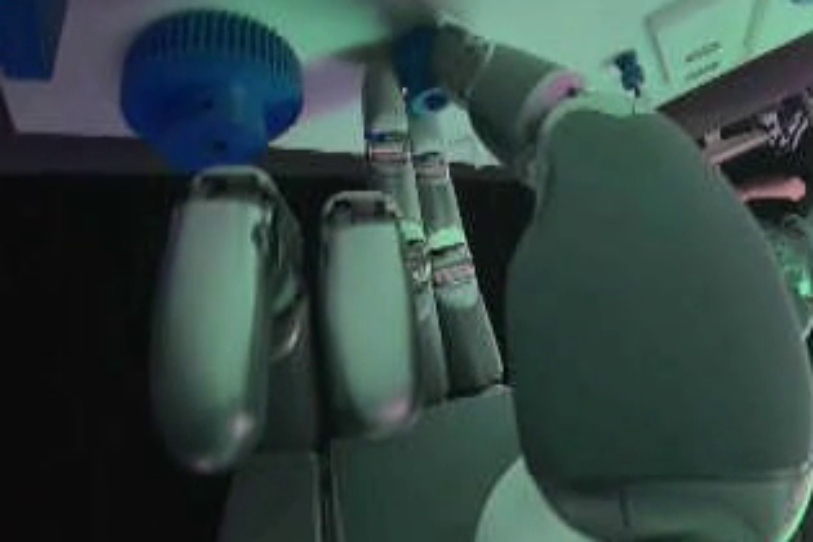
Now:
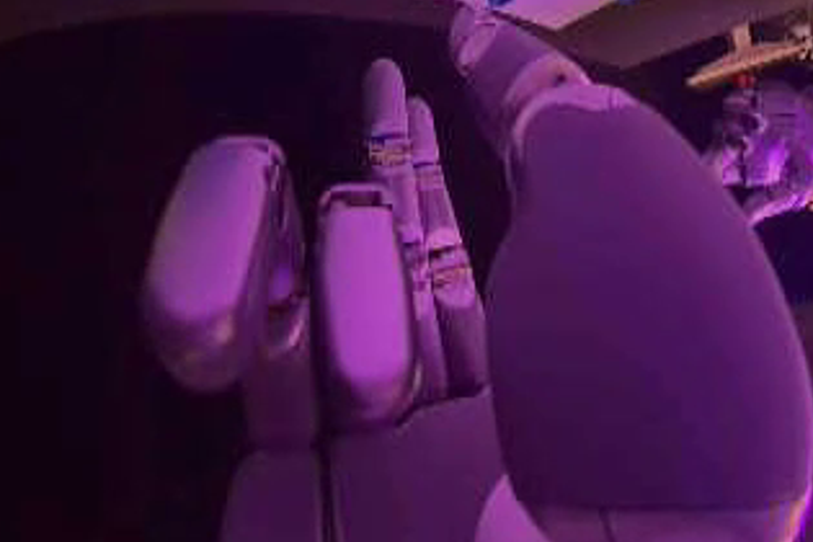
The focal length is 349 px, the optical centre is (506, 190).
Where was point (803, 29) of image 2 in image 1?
[770, 117]
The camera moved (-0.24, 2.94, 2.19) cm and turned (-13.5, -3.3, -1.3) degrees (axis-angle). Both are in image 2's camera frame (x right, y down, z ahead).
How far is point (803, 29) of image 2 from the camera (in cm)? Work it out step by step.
Match in image 1: (770, 117)
Lens distortion: too large to triangulate
Estimated depth ≈ 112.2 cm
